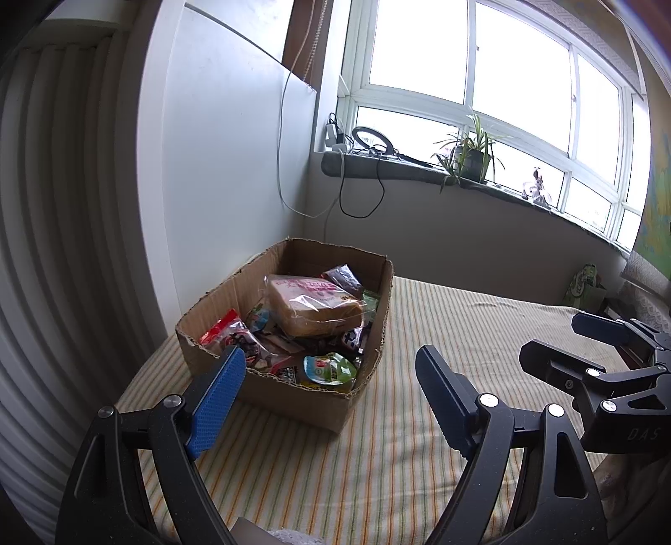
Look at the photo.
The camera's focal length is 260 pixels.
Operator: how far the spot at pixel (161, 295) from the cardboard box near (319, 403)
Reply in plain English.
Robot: From the spot at pixel (161, 295) to the cardboard box near (319, 403) it is 8.1 inches.
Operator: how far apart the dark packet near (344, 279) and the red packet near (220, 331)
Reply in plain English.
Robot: Taking depth into account, the dark packet near (344, 279) and the red packet near (220, 331) are 7.1 inches apart.
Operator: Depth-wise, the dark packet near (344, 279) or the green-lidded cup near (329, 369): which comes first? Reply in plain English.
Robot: Of the two, the dark packet near (344, 279) and the green-lidded cup near (329, 369), the one nearest the camera is the green-lidded cup.
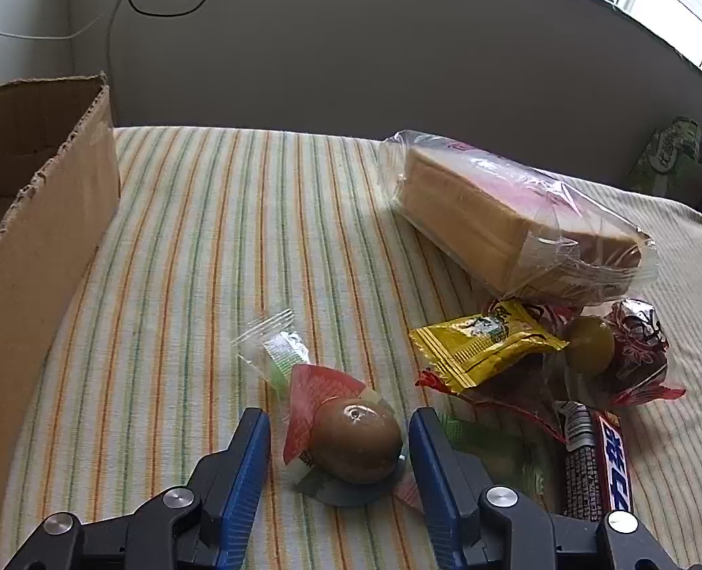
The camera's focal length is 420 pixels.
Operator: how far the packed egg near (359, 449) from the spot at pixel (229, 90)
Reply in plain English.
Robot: From the packed egg near (359, 449) to the spot at pixel (229, 90) it is 23.7 inches.
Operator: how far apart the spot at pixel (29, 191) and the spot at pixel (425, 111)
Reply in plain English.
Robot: Taking depth into account, the spot at pixel (29, 191) and the spot at pixel (425, 111) are 25.6 inches apart.
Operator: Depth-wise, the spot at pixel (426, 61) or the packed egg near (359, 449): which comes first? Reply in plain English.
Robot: Of the two, the spot at pixel (426, 61) and the packed egg near (359, 449), the one nearest the camera is the packed egg near (359, 449).
